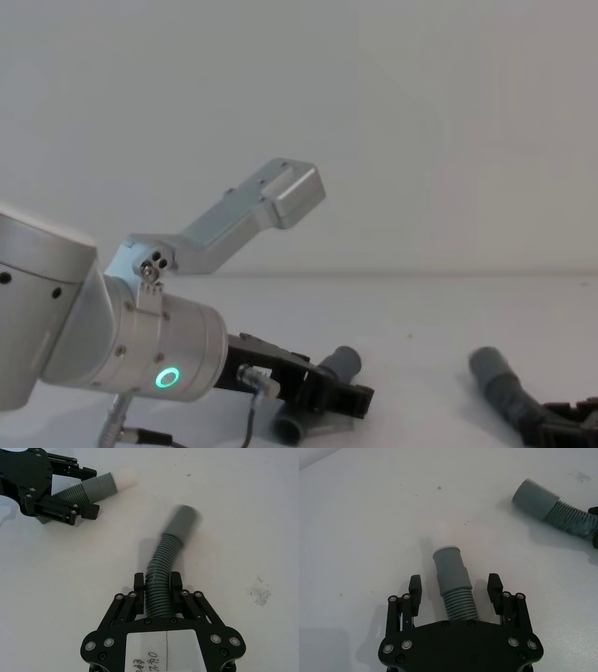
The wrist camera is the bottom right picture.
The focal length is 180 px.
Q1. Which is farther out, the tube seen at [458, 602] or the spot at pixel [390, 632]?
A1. The tube seen at [458, 602].

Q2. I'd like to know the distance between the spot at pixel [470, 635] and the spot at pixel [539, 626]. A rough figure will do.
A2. ~3 inches.

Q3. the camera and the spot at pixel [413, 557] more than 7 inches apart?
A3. No.

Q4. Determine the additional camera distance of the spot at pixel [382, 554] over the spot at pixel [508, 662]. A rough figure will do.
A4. ~3 inches.

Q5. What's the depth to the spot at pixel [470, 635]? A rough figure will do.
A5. ~3 inches.

